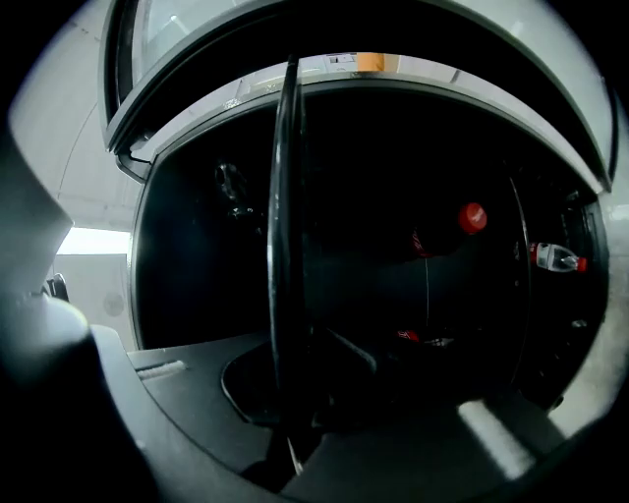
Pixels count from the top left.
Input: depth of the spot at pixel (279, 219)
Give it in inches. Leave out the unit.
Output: 2.7
